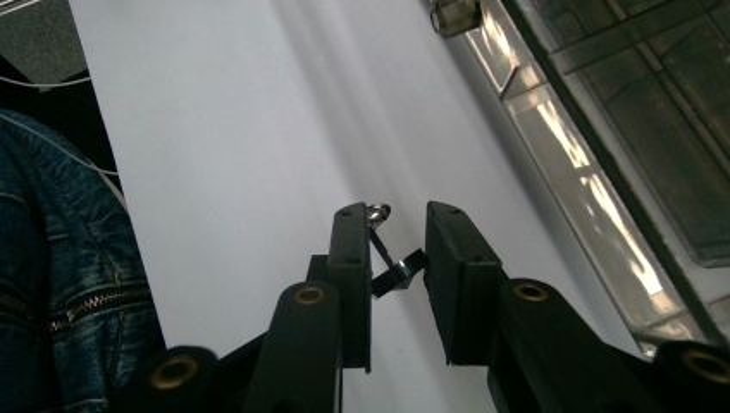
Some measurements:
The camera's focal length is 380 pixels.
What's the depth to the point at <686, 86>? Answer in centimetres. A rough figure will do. Around 13 centimetres.
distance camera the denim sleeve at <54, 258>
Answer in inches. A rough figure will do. The depth is 9 inches.
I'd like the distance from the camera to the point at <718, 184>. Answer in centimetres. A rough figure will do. Close to 14 centimetres.
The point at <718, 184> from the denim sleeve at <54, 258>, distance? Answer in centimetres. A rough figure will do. Approximately 33 centimetres.
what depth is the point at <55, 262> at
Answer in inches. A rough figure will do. That's 9 inches.
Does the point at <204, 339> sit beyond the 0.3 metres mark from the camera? no
